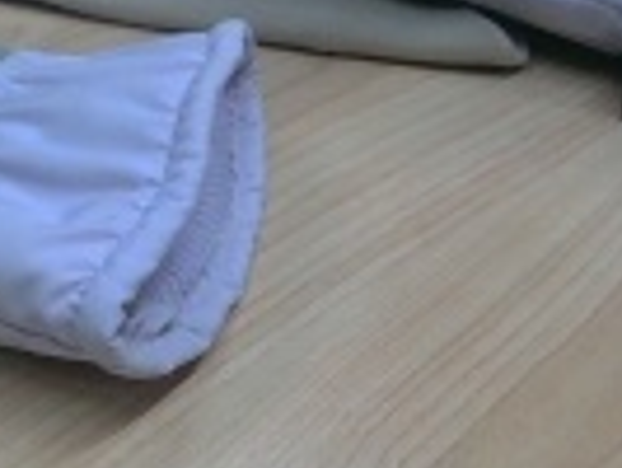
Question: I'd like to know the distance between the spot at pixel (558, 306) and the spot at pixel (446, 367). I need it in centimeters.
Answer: 3.4

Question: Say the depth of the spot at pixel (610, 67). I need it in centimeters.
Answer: 33.4

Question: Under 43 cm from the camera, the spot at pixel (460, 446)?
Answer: Yes.

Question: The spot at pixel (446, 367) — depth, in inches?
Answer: 8.0

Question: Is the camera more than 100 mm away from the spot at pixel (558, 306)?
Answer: Yes.

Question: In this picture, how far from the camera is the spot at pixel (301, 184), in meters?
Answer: 0.261

